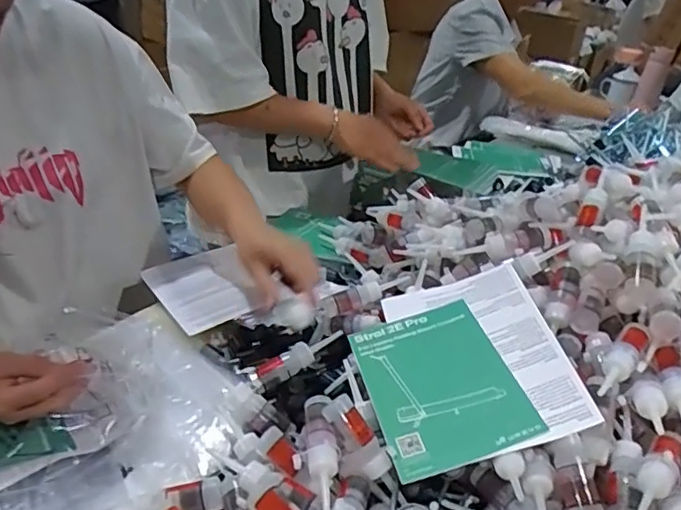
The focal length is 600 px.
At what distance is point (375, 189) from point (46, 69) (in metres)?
0.500

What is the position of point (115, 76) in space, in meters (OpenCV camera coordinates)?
(-0.290, -0.232, 0.775)

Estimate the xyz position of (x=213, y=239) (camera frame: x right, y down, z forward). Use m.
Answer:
(-0.226, -0.027, 1.070)

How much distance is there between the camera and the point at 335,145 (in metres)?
0.991

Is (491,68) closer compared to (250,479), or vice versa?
(250,479)

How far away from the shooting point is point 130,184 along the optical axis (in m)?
0.836

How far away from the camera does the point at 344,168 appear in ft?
3.448

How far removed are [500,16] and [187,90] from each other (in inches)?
37.06

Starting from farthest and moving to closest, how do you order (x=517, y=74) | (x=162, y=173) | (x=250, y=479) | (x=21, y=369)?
(x=517, y=74), (x=162, y=173), (x=21, y=369), (x=250, y=479)

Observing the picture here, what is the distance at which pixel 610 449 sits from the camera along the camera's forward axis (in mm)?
496

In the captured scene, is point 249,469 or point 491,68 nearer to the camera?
point 249,469

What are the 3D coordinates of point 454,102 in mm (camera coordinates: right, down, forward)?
(307, -409, 1607)

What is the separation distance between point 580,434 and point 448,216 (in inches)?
13.91

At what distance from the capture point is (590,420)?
46.7cm

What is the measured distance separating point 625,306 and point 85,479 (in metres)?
0.531

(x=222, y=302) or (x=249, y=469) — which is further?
(x=222, y=302)

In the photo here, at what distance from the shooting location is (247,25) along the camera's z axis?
2.935 feet

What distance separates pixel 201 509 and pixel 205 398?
118 millimetres

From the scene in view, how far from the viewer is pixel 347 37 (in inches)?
40.44

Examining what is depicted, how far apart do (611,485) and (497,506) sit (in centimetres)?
9.6

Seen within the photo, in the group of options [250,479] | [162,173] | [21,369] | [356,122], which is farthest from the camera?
[356,122]

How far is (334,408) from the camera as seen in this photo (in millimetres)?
504

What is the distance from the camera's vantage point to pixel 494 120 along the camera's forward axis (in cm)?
151.0
